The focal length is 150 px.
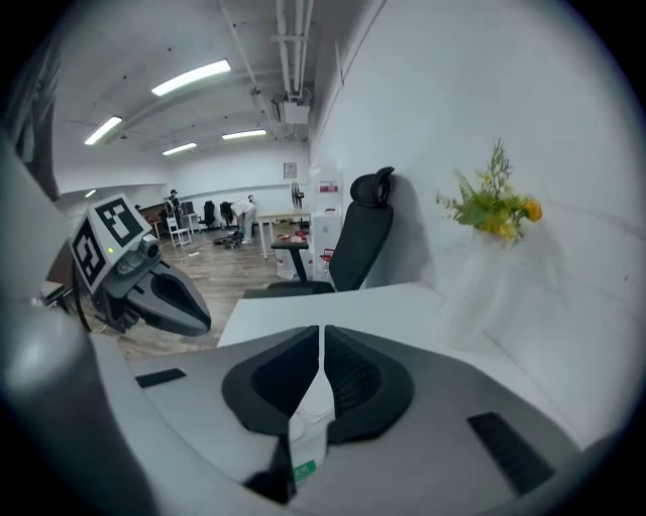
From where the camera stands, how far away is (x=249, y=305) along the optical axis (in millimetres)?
391

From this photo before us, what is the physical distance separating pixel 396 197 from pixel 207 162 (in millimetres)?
6338

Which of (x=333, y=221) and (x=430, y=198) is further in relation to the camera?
(x=333, y=221)

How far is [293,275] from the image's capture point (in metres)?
2.121

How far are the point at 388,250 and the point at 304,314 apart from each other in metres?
0.535

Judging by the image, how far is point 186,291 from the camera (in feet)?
0.519

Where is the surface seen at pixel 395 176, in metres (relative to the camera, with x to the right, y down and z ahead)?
(0.308, -0.349, 0.602)

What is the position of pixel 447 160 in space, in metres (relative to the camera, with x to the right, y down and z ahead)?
(0.350, -0.272, 0.328)

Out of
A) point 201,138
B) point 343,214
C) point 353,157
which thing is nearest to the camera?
point 353,157

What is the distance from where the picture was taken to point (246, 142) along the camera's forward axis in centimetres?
406.5

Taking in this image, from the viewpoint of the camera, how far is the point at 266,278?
2.070m

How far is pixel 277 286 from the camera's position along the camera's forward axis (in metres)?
1.018

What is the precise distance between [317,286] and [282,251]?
1129 mm

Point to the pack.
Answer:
(303, 443)

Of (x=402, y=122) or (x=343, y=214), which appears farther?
(x=343, y=214)

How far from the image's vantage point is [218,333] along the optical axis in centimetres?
112.5

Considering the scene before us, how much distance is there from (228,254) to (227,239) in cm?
74.9

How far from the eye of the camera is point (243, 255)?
2.886 m
